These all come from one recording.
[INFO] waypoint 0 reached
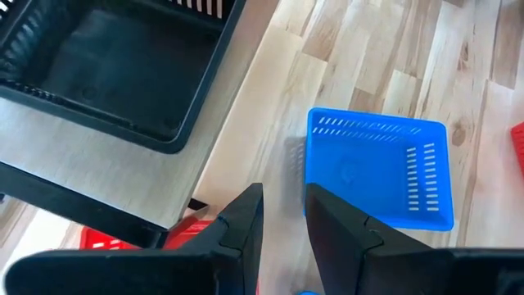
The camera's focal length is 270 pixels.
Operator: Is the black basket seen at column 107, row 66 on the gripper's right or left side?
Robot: Hmm, left.
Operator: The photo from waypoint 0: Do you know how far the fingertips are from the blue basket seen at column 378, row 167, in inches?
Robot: The gap is 10.2 inches.
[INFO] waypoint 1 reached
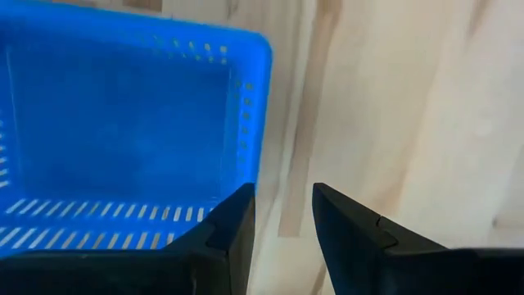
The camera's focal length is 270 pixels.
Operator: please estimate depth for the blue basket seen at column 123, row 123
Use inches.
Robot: I'd say 6.5 inches.
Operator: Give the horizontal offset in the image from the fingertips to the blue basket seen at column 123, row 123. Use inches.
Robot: From here, 3.9 inches to the left.
